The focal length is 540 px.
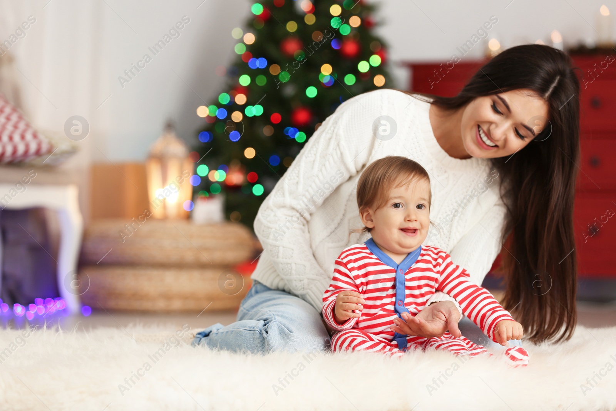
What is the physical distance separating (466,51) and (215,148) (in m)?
1.59

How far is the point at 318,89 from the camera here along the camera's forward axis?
8.82ft

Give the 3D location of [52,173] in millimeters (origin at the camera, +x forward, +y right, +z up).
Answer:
(2312, -1093, 135)

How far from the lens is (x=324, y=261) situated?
122 cm

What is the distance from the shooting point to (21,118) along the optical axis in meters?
2.27

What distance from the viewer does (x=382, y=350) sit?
0.96m

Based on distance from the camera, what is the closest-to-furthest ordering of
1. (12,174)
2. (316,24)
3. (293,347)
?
(293,347)
(12,174)
(316,24)

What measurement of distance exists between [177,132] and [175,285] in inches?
52.6

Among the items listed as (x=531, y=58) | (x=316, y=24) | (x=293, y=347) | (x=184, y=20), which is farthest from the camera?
(x=184, y=20)

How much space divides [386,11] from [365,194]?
2.59 meters

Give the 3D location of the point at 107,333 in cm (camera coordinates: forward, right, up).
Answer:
(124, -46, -29)

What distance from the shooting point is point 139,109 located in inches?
126

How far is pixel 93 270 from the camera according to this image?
2.47 metres

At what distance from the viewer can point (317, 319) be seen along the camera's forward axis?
3.65ft

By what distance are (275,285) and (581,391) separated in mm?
655

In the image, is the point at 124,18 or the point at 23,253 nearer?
the point at 23,253

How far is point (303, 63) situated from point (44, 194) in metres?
1.36

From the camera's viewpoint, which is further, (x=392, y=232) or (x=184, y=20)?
(x=184, y=20)

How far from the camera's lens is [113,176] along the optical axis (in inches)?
118

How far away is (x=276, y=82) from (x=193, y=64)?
0.93m

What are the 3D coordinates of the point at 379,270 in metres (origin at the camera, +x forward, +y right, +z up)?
(1.03, 0.14, -0.12)

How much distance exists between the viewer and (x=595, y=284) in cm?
312

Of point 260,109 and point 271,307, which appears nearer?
point 271,307
